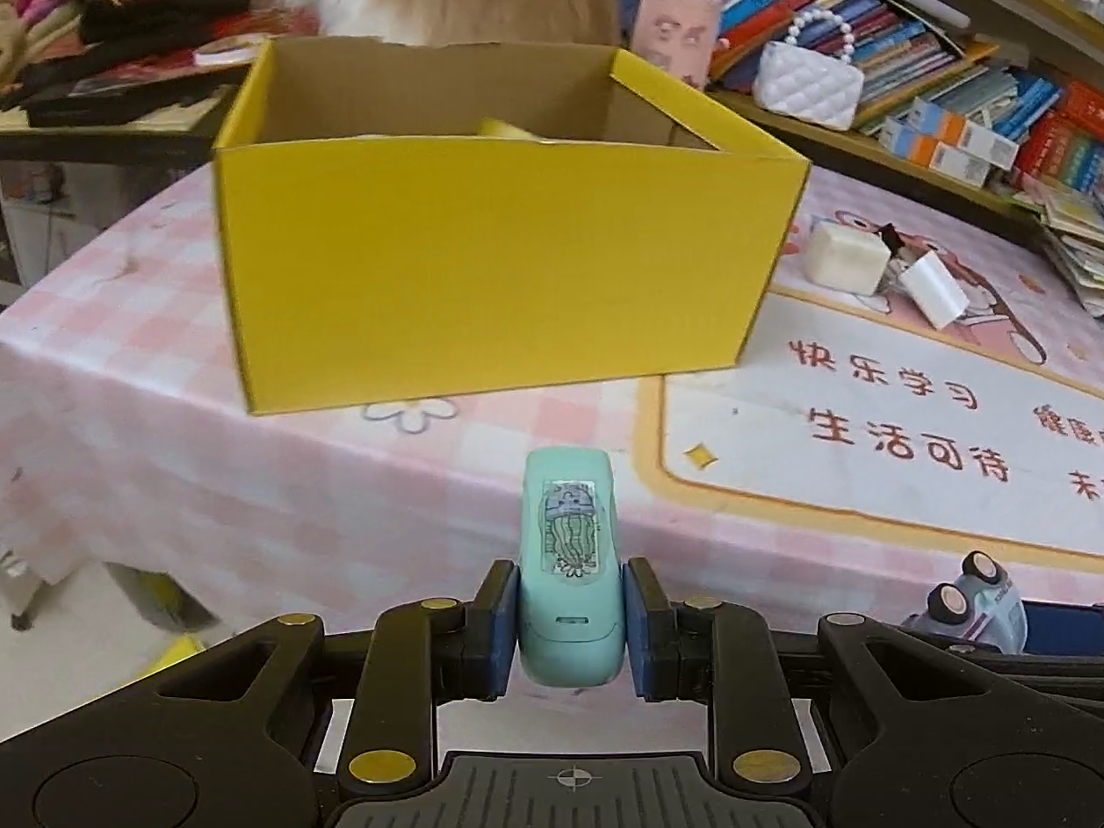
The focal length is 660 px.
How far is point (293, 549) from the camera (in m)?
0.298
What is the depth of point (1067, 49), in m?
0.654
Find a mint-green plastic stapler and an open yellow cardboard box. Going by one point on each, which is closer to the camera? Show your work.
Mint-green plastic stapler: pixel (570, 565), depth ≈ 14.1 cm
Open yellow cardboard box: pixel (487, 267), depth ≈ 24.3 cm
Depths: 14.1 < 24.3
Closer: mint-green plastic stapler
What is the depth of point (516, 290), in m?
0.256
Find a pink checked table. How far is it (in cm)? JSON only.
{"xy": [135, 372], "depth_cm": 25.7}
